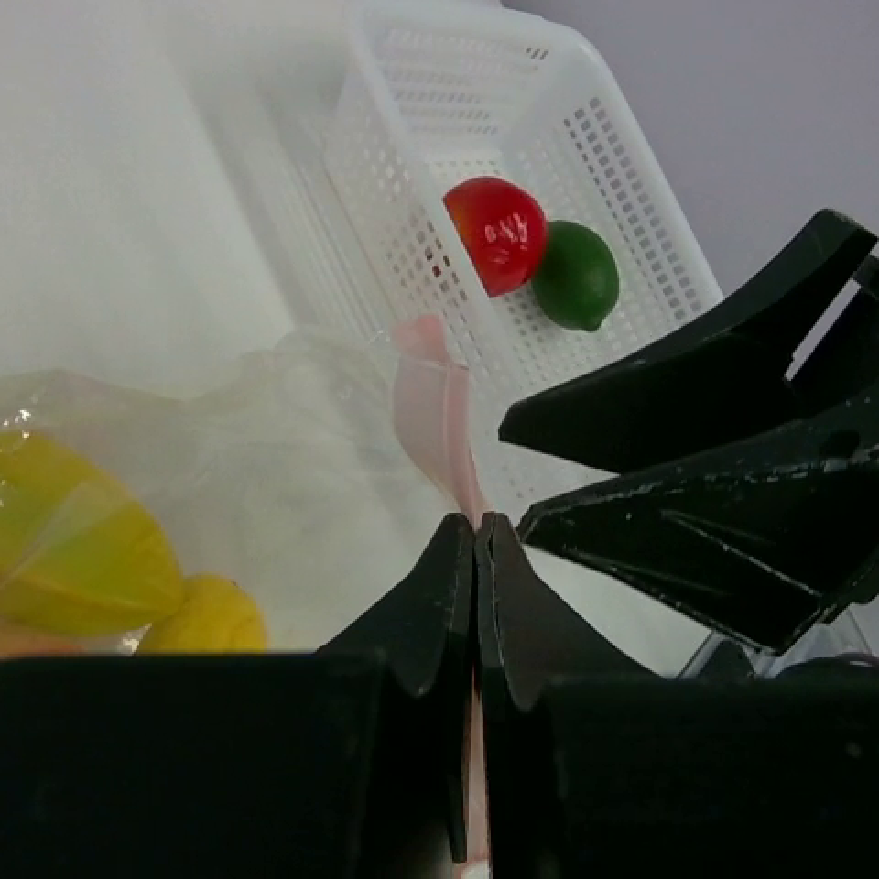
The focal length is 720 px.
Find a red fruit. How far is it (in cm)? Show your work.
Position in the image: (500, 220)
Edges: (478, 179), (528, 279)
Size in pixels = sqrt((528 - 478)**2 + (279 - 179)**2) = 112 px
Actual size ~ 7.4 cm
Distance from the camera = focal length * actual size / size in pixels = 720 * 7.4 / 112 = 47.6 cm
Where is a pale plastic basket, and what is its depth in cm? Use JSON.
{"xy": [458, 92], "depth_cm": 50.7}
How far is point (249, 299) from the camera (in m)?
0.403
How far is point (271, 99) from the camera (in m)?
0.460
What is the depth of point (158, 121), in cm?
40.1
